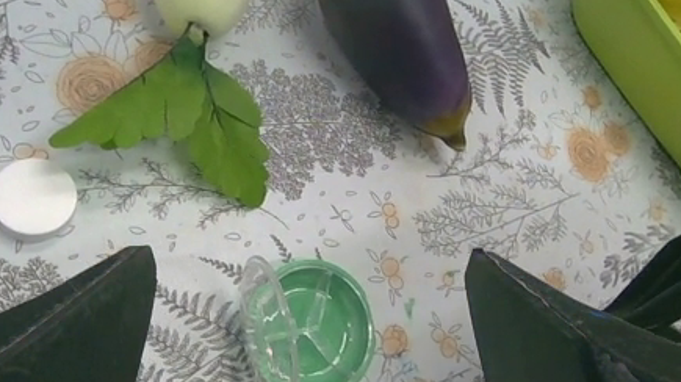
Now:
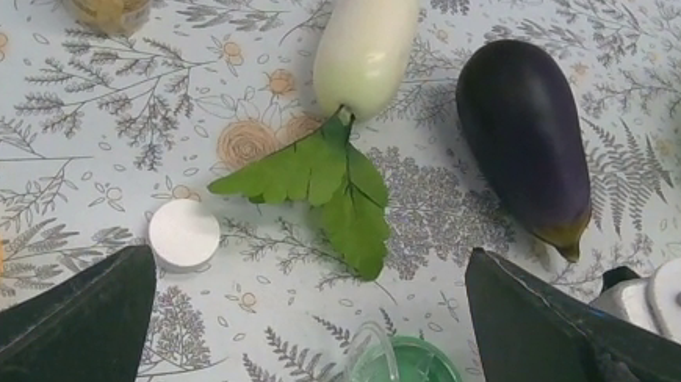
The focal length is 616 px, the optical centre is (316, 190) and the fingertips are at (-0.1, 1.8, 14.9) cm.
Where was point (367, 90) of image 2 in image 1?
[215, 1]
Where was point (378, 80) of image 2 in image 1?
out of view
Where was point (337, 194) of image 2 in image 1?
[200, 123]
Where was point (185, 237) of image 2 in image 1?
[37, 201]
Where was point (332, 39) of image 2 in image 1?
out of view
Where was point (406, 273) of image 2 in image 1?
[292, 193]
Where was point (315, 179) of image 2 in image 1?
[172, 111]
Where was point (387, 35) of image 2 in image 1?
out of view
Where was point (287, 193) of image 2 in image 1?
[142, 132]
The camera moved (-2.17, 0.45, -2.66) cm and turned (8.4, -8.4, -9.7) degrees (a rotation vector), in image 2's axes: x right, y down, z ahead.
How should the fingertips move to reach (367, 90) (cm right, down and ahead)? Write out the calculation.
Same point in image 1: (215, 1)
Lens distortion: small
With the camera's turn undone = (215, 1) rotated by (-8.4, 8.4, 9.7) degrees = (332, 91)
Shift in x = 332 - 367 = -35 px
Pixels from centre = 332 - 316 = 16 px
Depth = (focal length * move right - pixels from centre * move ahead) / shift = (616 * (-2.17) - 16 * (-2.66)) / (-35) = (-1336.72 - (-42.56)) / (-35) = -1294.16 / (-35) = 37.0 cm
Right of the camera = (x - centre x) * depth / focal length = (367 - 316) * 37.0 / 616 = 3.1 cm
Down from the camera = (y - centre y) * depth / focal length = (90 - 190) * 37.0 / 616 = -6.0 cm
From the fingertips = (right, down, depth) - fingertips = (3.1, -6.0, 37.0) - (-0.1, 1.8, 14.9) = (3.2, -7.8, 22.1) cm
Between the fingers? no
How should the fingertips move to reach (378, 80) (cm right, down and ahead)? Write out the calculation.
Same point in image 1: out of view, so can't triangulate
Estimated depth: about 37.4 cm
Right of the camera = (x - centre x) * depth / focal length = (378 - 316) * 37.4 / 616 = 3.8 cm
Down from the camera = (y - centre y) * depth / focal length = (80 - 190) * 37.4 / 616 = -6.7 cm
From the fingertips = (right, down, depth) - fingertips = (3.8, -6.7, 37.4) - (-0.1, 1.8, 14.9) = (3.9, -8.5, 22.5) cm
Between the fingers? no
